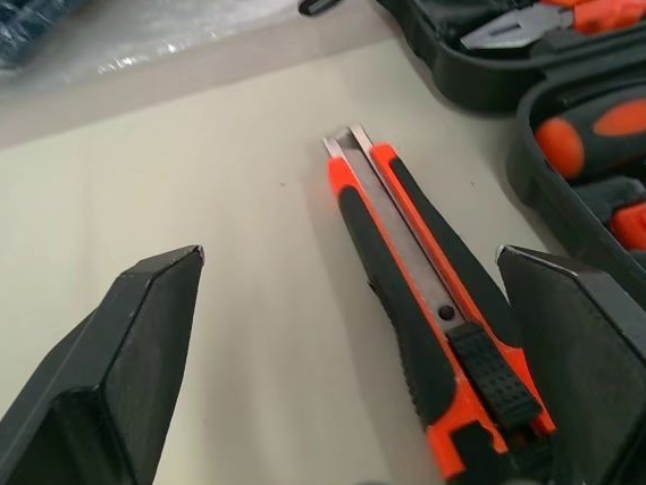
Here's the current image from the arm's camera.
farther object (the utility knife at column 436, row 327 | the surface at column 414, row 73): the surface at column 414, row 73
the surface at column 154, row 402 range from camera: 0.07 metres
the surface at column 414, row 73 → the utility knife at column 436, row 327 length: 0.13 metres
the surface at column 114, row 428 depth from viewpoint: 0.06 metres
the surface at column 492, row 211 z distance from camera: 0.16 metres
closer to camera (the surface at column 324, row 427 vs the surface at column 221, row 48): the surface at column 324, row 427
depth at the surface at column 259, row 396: 0.13 metres
